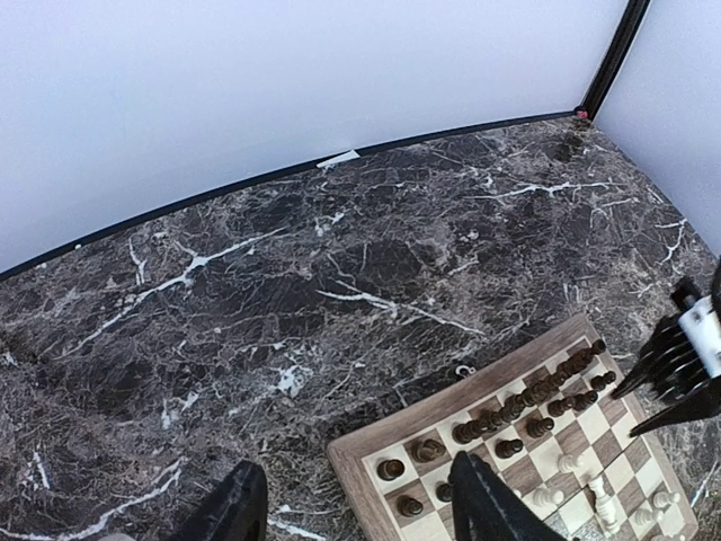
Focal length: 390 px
Query: Distance of the point at (480, 43) from the lens, in centimeters? A rough figure will do. Tell me briefly.
Result: Roughly 46 cm.
Query: How far off is the point at (590, 411) from the point at (292, 525), in centimeters? A rough figure will do. Tell me briefly.
Result: roughly 28 cm
Query: Quick one: the point at (100, 284) nearer the lens than the point at (292, 525)? Yes or no?
Result: no
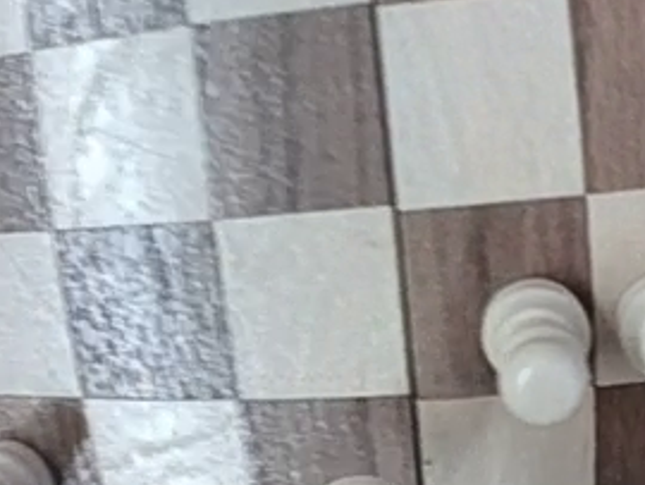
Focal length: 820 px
Query: Distance of the point at (488, 151) from the lens, in centimeters? A rough figure will do. Tell me briefly.
Result: Roughly 12 cm.
Query: How far off is the point at (347, 70) from the point at (588, 10), in centimeters? A rough figure will do. Tell me briefly.
Result: roughly 4 cm
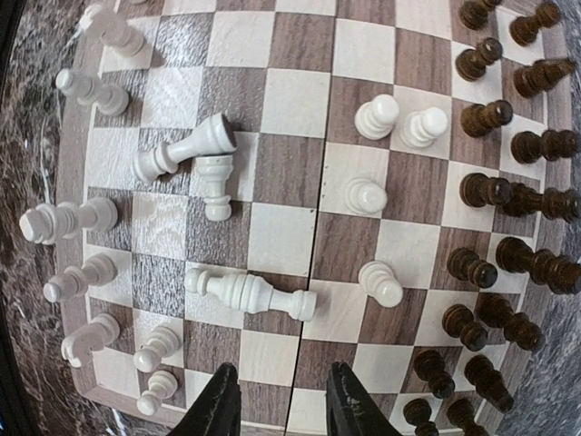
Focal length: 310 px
Query: Distance of the point at (388, 37) from the lens, in centimeters? A rough figure will do. Tell me briefly.
Result: Roughly 12 cm.
Query: How far off is the point at (459, 225) from the point at (269, 312), in centimeters? A rough figure will do. Tell me briefly.
Result: roughly 10 cm
